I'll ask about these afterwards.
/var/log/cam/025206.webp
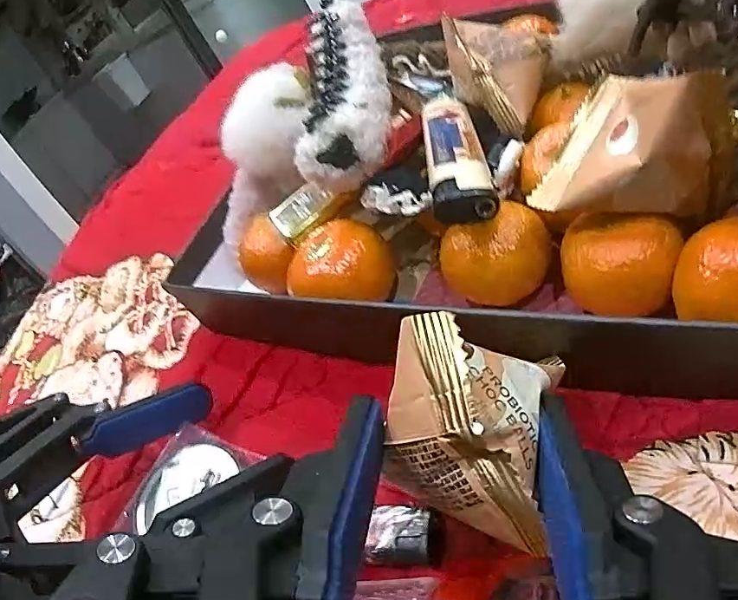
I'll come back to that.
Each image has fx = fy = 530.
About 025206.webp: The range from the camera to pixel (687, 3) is 12.0cm.
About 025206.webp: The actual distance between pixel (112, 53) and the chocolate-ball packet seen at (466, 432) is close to 308.4cm.
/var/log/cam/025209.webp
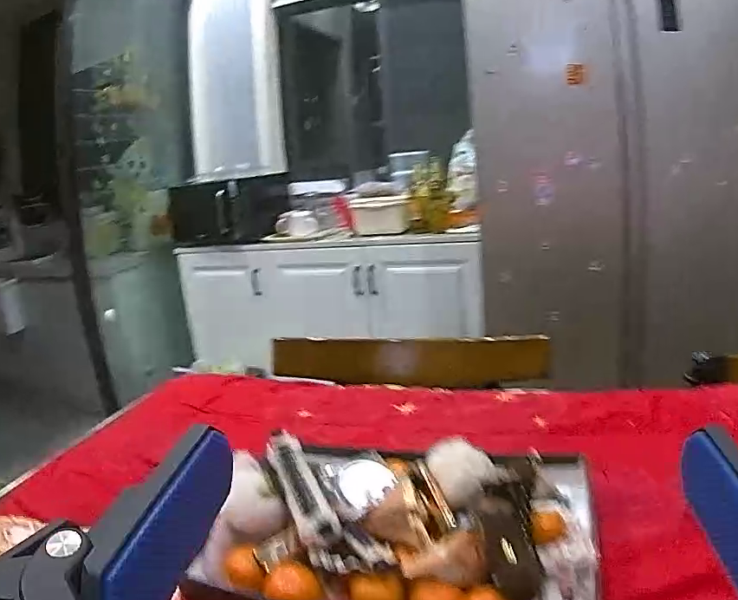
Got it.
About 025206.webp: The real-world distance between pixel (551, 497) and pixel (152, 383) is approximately 22.8cm.
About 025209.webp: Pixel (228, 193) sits 201.0cm from the camera.
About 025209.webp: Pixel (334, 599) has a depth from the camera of 35.3cm.
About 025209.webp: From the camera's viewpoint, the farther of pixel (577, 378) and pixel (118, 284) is pixel (118, 284).
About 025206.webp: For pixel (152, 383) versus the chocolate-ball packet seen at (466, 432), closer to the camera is the chocolate-ball packet seen at (466, 432).
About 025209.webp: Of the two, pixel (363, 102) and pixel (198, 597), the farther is pixel (363, 102).
